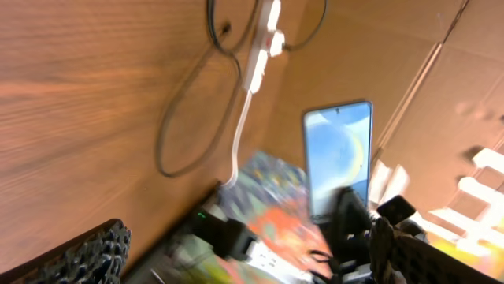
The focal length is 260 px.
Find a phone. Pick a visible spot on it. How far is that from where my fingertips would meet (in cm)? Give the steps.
Where the fingertips would meet: pixel (250, 233), depth: about 9.5 cm
Phone: pixel (336, 125), depth: about 27.4 cm
Ahead = object depth - fingertip depth = 27.4 - 9.5 = 17.9 cm
Right of the fingertips: about 9.1 cm
Down from the fingertips: about -5.1 cm
Straight-line distance = sqrt(ahead^2 + right^2 + down^2) = sqrt(17.9^2 + 9.1^2 + (-5.1)^2) = 20.7 cm
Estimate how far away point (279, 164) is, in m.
1.16
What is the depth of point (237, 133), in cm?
74.1
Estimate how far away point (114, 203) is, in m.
0.36
